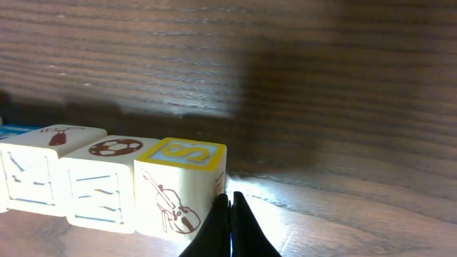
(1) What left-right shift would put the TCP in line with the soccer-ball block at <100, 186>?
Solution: left by 4.8 cm
